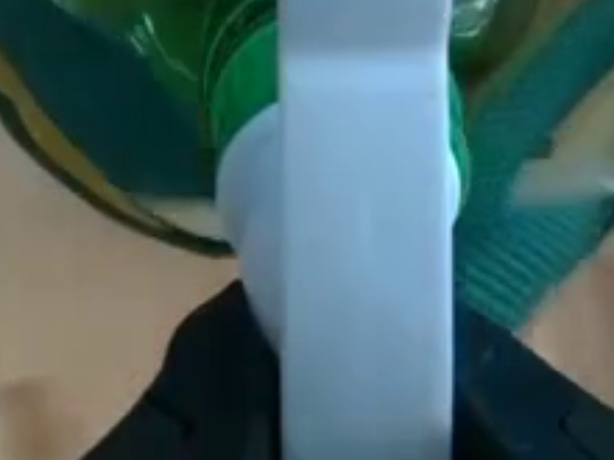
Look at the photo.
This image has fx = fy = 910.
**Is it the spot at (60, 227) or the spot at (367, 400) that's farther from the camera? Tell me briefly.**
The spot at (60, 227), it's more distant.

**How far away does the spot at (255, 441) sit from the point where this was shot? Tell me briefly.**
Its depth is about 69 mm.

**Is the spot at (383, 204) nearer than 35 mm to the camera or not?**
No.

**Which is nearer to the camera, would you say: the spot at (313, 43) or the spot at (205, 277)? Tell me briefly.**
The spot at (313, 43).

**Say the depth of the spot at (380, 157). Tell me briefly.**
77 mm from the camera.

